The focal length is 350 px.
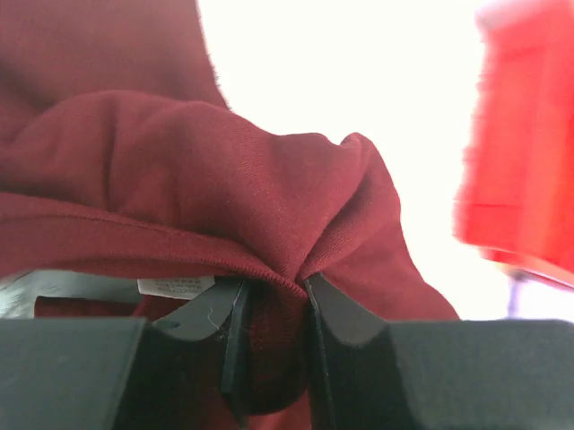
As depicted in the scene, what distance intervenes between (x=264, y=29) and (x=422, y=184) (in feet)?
0.708

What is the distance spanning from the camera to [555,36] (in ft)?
1.156

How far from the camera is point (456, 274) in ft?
1.322

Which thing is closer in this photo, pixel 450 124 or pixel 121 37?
pixel 121 37

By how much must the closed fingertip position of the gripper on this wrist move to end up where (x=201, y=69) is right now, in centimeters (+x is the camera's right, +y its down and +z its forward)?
(-4.4, -10.4, 5.4)

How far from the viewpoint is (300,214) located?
115mm

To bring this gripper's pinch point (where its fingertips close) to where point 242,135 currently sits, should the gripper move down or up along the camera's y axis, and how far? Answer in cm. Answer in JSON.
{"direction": "up", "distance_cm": 4.9}

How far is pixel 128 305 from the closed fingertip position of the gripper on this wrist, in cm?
8.2

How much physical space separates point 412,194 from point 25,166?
1.016 feet

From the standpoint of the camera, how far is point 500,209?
1.171ft

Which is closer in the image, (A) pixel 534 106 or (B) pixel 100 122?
(B) pixel 100 122

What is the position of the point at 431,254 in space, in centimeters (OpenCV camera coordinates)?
(16.1, 3.9, 37.1)

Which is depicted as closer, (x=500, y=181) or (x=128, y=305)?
(x=128, y=305)

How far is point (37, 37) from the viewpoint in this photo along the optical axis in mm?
156

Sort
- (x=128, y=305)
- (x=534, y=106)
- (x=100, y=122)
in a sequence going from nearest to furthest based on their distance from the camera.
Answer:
(x=100, y=122), (x=128, y=305), (x=534, y=106)

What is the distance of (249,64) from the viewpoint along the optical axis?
9.10 inches

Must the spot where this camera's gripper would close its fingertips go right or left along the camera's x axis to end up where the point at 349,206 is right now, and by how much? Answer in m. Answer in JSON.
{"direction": "right", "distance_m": 0.029}

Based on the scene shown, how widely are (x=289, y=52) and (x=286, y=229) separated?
0.605 ft

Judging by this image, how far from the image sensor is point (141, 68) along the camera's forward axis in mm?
181

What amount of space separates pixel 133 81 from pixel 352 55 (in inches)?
7.16

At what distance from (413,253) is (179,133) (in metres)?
0.289

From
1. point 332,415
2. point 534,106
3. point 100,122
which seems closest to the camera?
point 332,415

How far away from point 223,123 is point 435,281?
12.97 inches

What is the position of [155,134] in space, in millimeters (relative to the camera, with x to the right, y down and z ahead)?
(-47, -32, 133)

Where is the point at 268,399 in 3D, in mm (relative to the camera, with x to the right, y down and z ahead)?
(-3, 56, 107)

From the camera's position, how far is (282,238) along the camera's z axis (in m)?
0.108

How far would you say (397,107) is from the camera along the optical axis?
32.2cm
